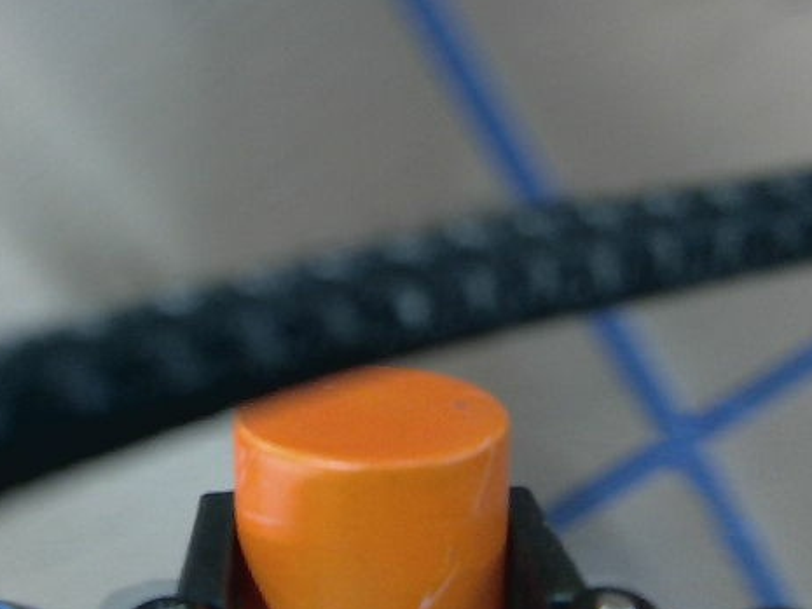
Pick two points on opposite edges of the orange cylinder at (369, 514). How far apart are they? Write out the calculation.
Physical size ≈ 4.1 cm
Endpoints: (236, 514), (507, 514)
Size in pixels = 507 - 236 = 271 px
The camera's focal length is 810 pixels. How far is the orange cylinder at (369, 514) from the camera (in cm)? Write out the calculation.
Distance from the camera = focal length · physical size / size in pixels = 810 · 4.1 / 271 = 12.3 cm
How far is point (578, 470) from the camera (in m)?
0.215
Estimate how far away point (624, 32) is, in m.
0.201
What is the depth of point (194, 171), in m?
0.203
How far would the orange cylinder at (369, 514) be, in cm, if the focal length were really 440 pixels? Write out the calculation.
Distance from the camera = focal length · physical size / size in pixels = 440 · 4.1 / 271 = 6.7 cm
